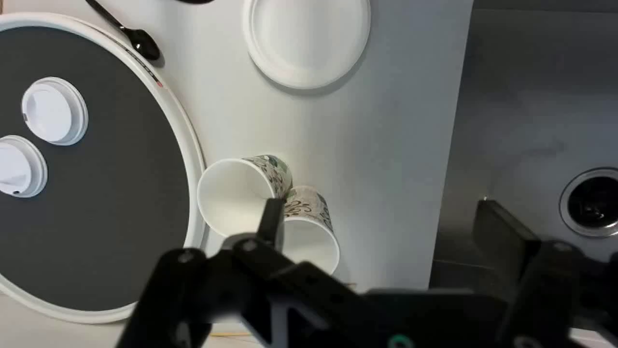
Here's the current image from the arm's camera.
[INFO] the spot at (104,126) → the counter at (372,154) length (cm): 36.1
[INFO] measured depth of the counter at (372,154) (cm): 44.7
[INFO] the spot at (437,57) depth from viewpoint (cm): 40.7
